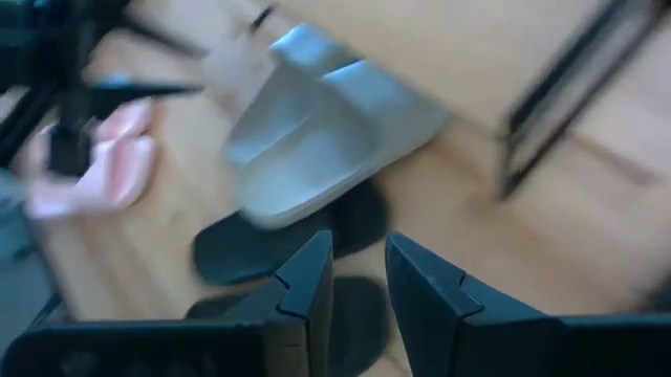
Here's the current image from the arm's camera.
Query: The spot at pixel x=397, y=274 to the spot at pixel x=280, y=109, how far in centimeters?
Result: 35.1 centimetres
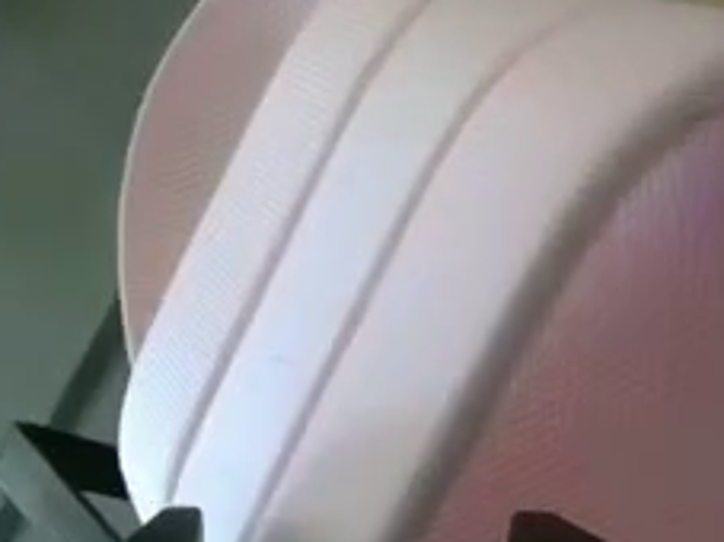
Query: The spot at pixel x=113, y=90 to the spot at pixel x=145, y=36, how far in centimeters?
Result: 11.7 centimetres
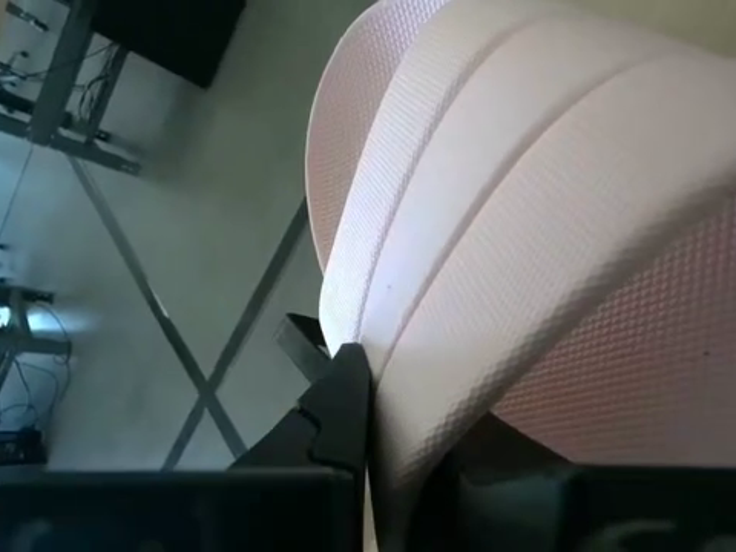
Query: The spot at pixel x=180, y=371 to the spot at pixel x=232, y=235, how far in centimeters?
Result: 60.3 centimetres
